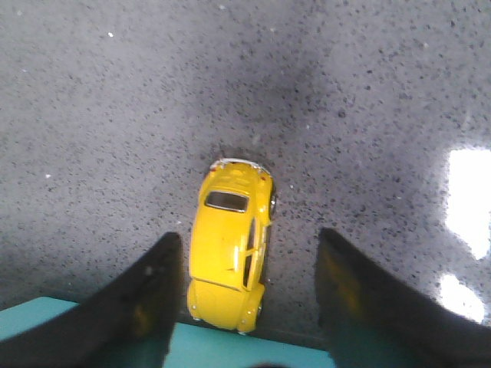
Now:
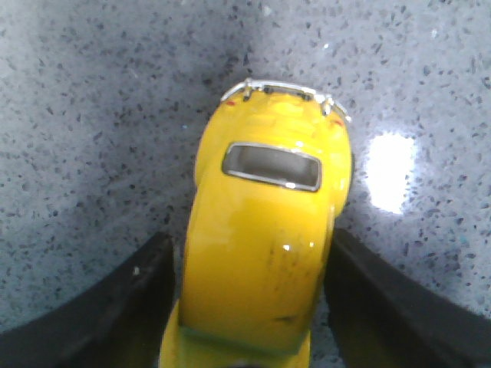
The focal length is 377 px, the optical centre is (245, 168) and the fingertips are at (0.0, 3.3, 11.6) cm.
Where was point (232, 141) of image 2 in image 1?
[210, 189]
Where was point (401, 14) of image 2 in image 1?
[291, 119]
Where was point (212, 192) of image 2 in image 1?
[201, 215]
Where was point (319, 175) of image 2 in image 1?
[247, 204]
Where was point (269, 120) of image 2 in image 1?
[227, 179]
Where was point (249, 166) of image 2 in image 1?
[216, 201]
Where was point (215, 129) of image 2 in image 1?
[205, 183]
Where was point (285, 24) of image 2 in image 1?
[236, 127]
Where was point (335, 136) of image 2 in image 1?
[260, 184]
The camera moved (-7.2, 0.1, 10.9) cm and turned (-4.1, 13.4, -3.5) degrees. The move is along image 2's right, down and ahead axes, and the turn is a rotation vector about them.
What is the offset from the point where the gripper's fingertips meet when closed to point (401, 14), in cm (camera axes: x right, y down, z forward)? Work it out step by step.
In image 1: (291, 119)
Lens distortion: small
With the camera's turn undone = (291, 119) rotated by (4.1, -13.4, 3.5) degrees = (206, 92)
Parallax in x = 206 − 401 = -195 px
Pixels from centre = 206 − 245 = -39 px
Depth = (focal length × move right − pixels from centre × move ahead) / parallax = (377 × (-7.2) − (-39) × 10.9) / (-195) = (-2714.4 − (-425.1)) / (-195) = -2289.3 / (-195) = 11.7 cm
Right of the camera = (x − centre x) × depth / focal length = (401 − 245) × 11.7 / 377 = 4.8 cm
Down from the camera = (y − centre y) × depth / focal length = (14 − 168) × 11.7 / 377 = -4.8 cm
From the fingertips = (right, down, depth) − fingertips = (4.8, -4.8, 11.7) − (0.0, 3.3, 11.6) = (4.8, -8.1, 0.1) cm
Between the fingers? no
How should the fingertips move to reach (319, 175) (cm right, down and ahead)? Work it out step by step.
In image 1: (247, 204)
Lens distortion: small
With the camera's turn undone = (247, 204) rotated by (4.1, -13.4, 3.5) degrees = (156, 175)
Parallax in x = 156 − 319 = -163 px
Pixels from centre = 156 − 245 = -89 px
Depth = (focal length × move right − pixels from centre × move ahead) / parallax = (377 × (-7.2) − (-89) × 10.9) / (-163) = (-2714.4 − (-970.1)) / (-163) = -1744.3 / (-163) = 10.7 cm
Right of the camera = (x − centre x) × depth / focal length = (319 − 245) × 10.7 / 377 = 2.1 cm
Down from the camera = (y − centre y) × depth / focal length = (175 − 168) × 10.7 / 377 = 0.2 cm
From the fingertips = (right, down, depth) − fingertips = (2.1, 0.2, 10.7) − (0.0, 3.3, 11.6) = (2.1, -3.1, -0.9) cm
Between the fingers? no
